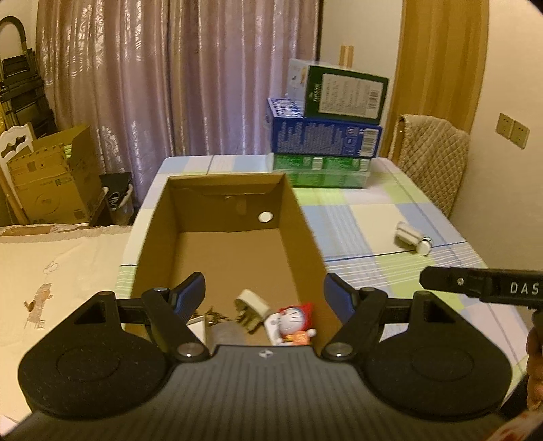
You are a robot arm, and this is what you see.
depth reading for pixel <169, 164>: 0.73 m
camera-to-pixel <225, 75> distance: 1.35 m
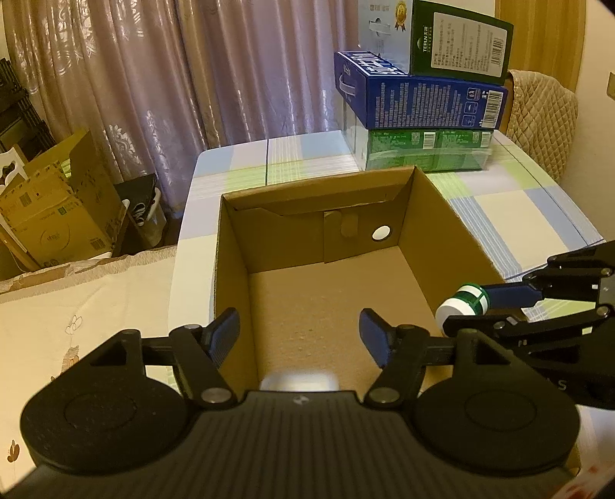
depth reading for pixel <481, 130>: 0.43 m
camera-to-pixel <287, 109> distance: 1.34 m
